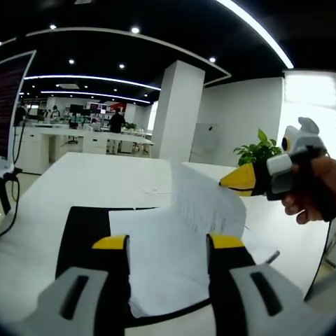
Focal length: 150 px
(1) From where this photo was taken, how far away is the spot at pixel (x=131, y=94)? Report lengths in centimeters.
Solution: Close to 596.4 cm.
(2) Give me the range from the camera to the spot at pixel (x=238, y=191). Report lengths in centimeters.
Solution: Estimated at 16.7 cm.
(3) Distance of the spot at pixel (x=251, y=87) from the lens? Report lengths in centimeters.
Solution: The depth is 246.1 cm.
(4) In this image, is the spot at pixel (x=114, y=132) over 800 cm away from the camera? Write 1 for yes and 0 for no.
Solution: 0
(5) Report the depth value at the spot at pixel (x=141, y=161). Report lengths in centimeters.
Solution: About 99.9 cm.
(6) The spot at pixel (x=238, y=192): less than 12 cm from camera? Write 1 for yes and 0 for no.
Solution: 0
